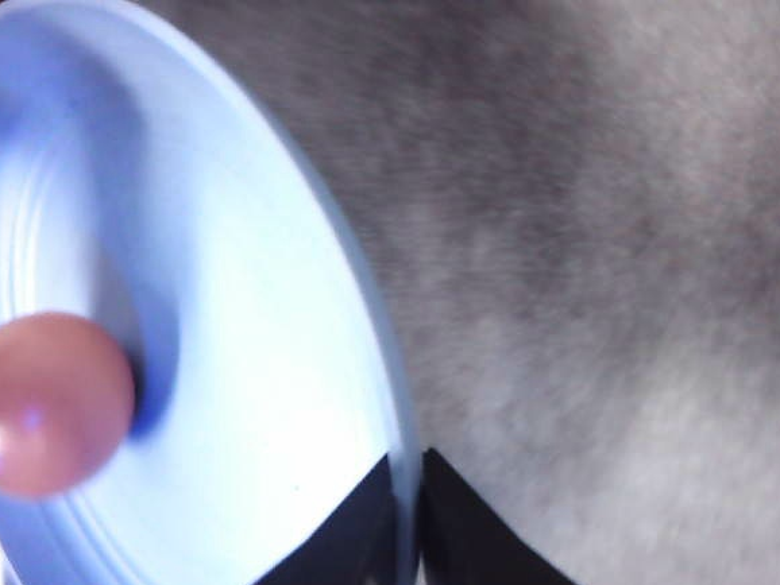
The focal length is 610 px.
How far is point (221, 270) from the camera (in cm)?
15.2
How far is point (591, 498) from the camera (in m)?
0.163
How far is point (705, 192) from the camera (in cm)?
13.7
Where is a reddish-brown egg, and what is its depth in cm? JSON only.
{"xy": [51, 380], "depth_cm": 16.2}
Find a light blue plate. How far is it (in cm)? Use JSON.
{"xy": [142, 202], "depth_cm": 16.2}
